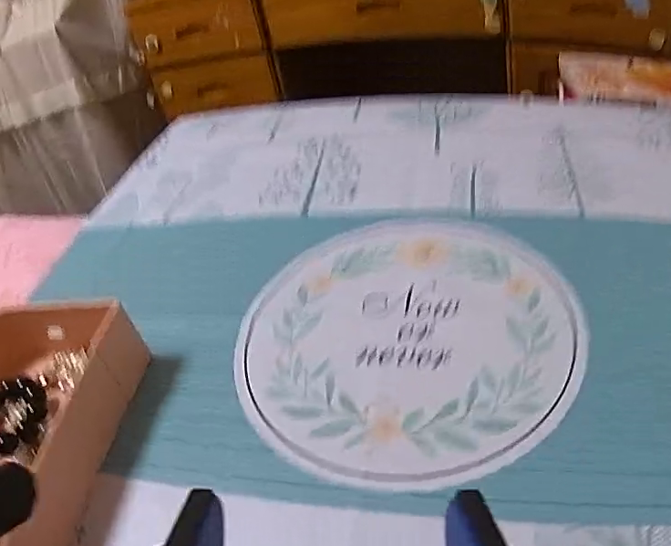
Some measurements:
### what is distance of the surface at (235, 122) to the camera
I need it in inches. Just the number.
23.3

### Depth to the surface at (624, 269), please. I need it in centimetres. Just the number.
32.4

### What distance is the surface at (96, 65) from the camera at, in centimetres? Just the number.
122.9

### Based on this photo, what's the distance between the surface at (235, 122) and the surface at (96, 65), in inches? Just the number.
34.4

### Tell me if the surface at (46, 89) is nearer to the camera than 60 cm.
no

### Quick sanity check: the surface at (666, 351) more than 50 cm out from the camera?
no

